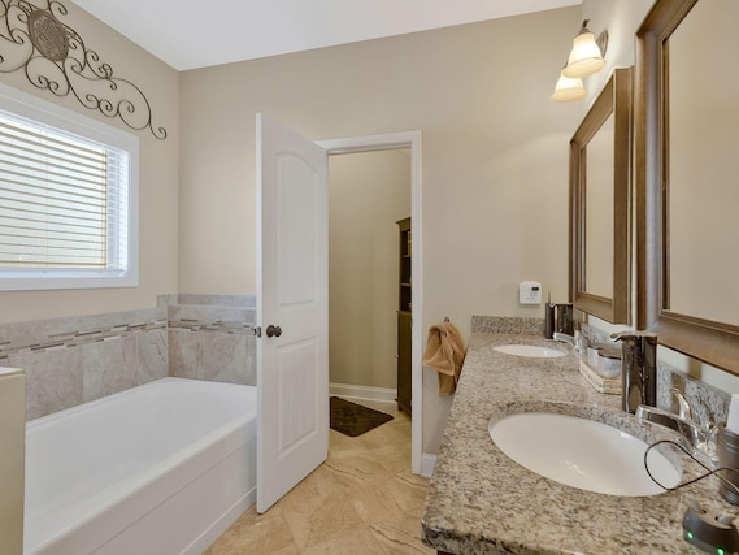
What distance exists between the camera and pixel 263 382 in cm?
182

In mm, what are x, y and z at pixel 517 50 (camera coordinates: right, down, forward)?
(824, -1260, 1992)

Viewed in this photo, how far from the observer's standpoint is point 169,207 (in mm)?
2629

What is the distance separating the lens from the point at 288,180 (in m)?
2.02

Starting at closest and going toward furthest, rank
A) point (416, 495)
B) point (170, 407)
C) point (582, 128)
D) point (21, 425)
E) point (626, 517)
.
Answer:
1. point (626, 517)
2. point (21, 425)
3. point (582, 128)
4. point (416, 495)
5. point (170, 407)

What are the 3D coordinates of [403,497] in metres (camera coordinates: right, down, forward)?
(0.19, 1.18, 1.96)

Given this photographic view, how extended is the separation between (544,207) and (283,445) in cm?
191

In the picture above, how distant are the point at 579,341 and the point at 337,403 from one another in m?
2.49

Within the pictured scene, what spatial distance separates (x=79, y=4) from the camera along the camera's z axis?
6.69ft

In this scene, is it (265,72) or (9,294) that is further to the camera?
(265,72)

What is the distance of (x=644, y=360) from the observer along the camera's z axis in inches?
31.9

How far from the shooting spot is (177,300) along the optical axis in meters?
2.67

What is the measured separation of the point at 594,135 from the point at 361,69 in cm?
143

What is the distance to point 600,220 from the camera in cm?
142

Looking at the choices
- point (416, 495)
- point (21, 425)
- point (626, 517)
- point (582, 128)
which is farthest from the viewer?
point (416, 495)

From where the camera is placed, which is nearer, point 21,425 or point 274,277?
point 21,425

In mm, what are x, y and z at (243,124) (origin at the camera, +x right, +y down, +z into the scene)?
(-854, -1046, 2533)

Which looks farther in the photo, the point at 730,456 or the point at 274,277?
the point at 274,277

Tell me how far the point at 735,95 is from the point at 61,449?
272 centimetres

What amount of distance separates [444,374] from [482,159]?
48.9 inches

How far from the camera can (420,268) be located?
2153 mm

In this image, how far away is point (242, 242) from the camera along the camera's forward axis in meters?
2.53

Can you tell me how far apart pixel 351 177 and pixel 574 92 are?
2259mm
